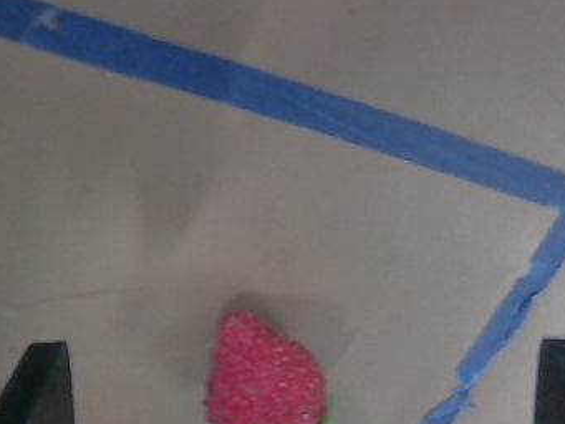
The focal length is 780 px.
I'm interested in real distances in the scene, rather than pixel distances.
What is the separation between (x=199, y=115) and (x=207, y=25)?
0.020 metres

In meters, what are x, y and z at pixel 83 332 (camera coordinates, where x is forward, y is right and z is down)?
(0.192, -0.049, 0.030)

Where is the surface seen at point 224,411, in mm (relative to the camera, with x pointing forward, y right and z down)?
(184, -14, 47)

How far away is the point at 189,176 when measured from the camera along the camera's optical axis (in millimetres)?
175

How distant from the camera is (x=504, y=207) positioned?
0.196 meters

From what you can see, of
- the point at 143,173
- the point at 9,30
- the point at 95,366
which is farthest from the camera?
the point at 95,366

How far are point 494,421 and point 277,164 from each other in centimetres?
11.4

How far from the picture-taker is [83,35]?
0.154 m

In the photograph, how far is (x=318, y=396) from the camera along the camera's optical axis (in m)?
0.189

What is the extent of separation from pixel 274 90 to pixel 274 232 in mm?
37

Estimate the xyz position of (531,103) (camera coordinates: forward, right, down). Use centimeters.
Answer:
(18.2, 5.8, -2.5)

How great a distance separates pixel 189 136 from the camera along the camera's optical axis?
0.557ft

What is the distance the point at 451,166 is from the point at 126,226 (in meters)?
0.078

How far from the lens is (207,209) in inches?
7.09

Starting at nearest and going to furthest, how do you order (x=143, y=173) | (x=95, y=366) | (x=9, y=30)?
(x=9, y=30) → (x=143, y=173) → (x=95, y=366)

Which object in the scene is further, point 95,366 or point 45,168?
point 95,366

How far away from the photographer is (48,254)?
0.178m

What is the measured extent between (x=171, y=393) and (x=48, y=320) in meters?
0.040

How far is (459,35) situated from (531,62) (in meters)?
0.019

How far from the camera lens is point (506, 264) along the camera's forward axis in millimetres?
206

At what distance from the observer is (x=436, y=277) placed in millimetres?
204

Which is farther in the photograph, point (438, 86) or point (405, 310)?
point (405, 310)
